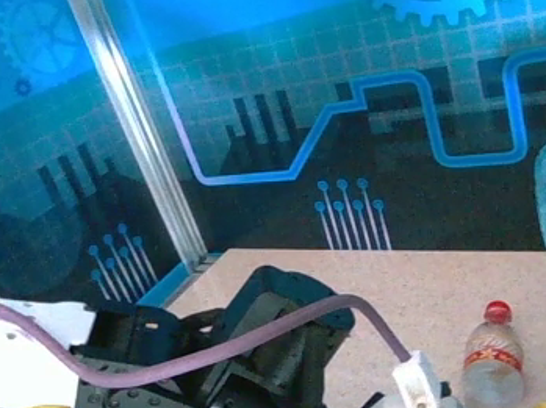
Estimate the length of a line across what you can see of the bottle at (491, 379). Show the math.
Actual span ≈ 6.1 cm
Edges: (462, 379), (523, 379)
Apparent span = 523 - 462 = 61 px
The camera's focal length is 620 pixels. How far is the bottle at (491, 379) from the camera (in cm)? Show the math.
Depth = focal length * actual span / apparent span = 620 * 6.1 / 61 = 62.0 cm
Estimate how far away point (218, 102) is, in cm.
104.5
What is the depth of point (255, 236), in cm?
115.9
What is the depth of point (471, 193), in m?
0.892
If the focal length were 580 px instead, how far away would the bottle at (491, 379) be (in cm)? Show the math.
Depth = focal length * actual span / apparent span = 580 * 6.1 / 61 = 58.0 cm
